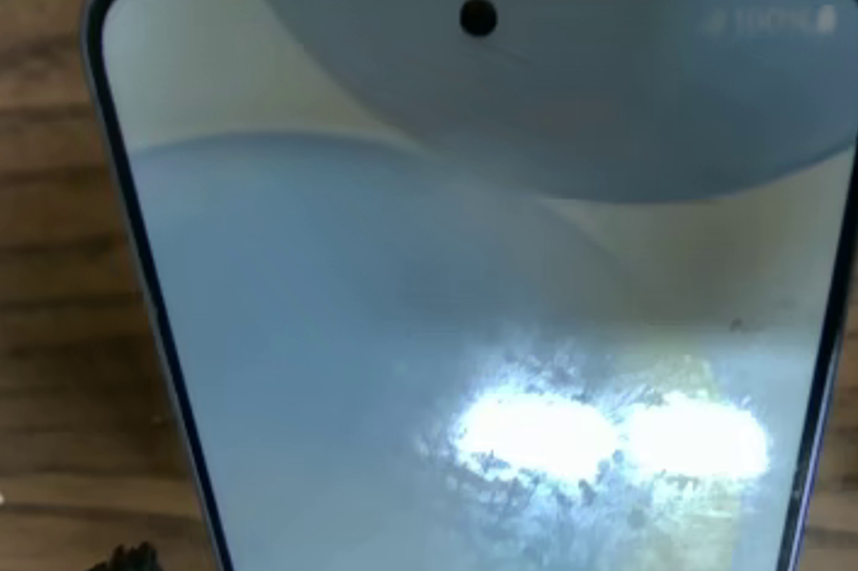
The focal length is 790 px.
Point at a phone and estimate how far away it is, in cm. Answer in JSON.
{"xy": [497, 166], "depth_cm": 7.9}
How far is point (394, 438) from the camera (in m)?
0.095
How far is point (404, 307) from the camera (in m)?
0.086
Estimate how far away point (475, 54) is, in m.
0.074
